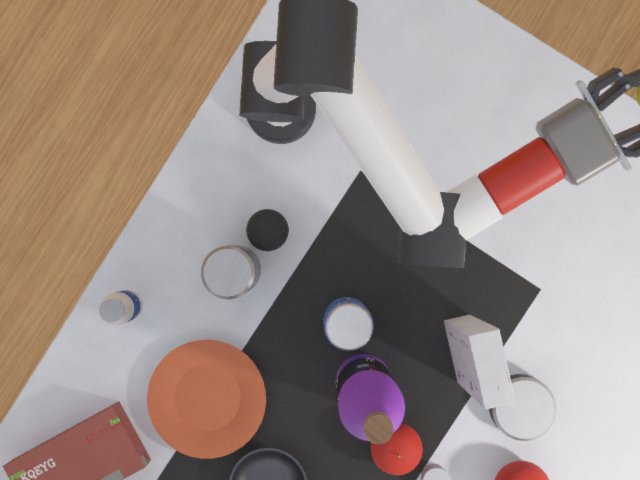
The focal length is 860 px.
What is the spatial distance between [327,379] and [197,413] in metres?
0.182

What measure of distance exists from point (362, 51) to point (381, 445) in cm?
52.7

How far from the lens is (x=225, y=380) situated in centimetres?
117.2

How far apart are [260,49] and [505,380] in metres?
0.462

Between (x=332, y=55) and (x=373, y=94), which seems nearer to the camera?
(x=332, y=55)

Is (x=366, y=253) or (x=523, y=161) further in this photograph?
(x=366, y=253)

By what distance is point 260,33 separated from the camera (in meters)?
1.178

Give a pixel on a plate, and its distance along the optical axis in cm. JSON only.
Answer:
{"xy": [206, 399], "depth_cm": 117.2}

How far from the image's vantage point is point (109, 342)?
117.6cm

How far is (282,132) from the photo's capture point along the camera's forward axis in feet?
3.749

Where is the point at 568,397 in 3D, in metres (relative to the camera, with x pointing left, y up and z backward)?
(-0.338, -0.214, -1.176)

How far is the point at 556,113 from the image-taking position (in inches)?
35.81

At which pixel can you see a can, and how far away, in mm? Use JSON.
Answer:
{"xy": [527, 410], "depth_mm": 1141}

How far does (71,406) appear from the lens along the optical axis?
1176mm

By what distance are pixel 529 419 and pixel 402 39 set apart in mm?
538

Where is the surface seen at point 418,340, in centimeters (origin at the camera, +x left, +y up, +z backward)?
(-13.4, -13.7, -117.6)

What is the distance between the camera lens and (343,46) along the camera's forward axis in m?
0.768

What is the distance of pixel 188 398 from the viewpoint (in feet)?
3.844

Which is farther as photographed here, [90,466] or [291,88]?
[90,466]
